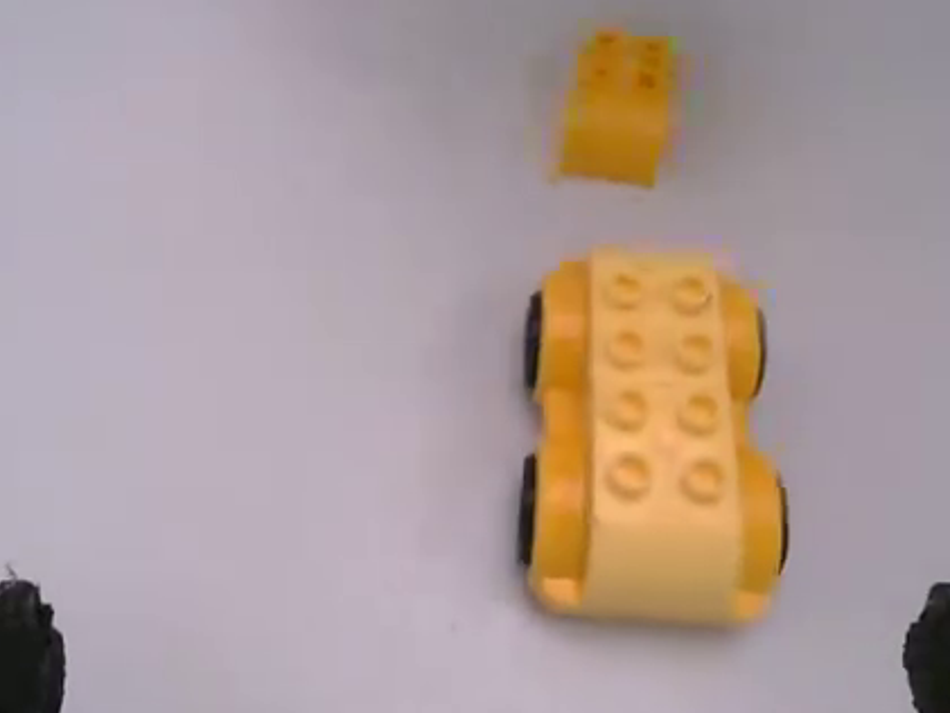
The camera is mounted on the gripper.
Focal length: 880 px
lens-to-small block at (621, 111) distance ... 27.7 centimetres.
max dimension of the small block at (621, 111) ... 5.0 centimetres.
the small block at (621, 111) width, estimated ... 3.3 centimetres.
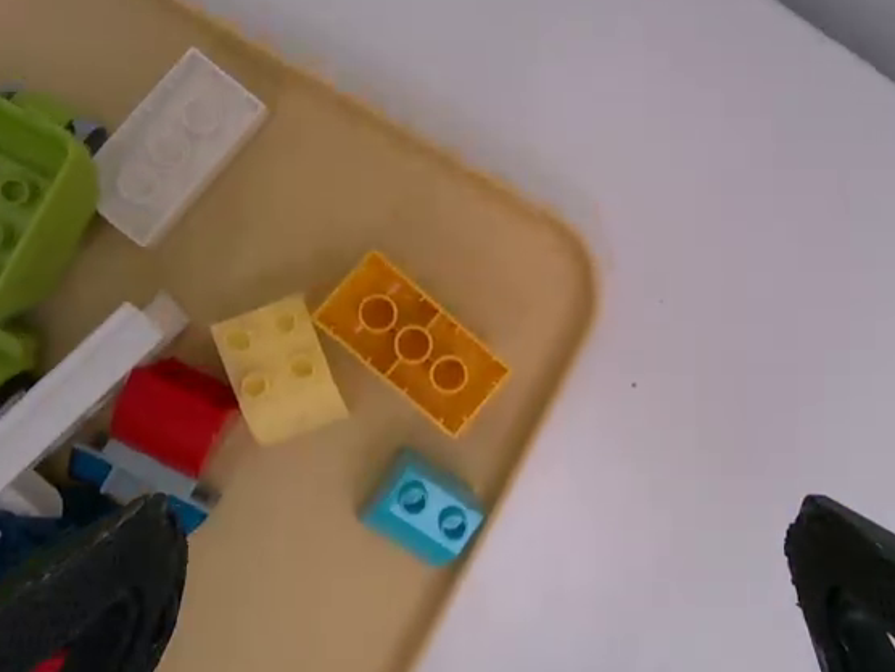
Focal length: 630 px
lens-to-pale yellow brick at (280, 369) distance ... 21.3 centimetres.
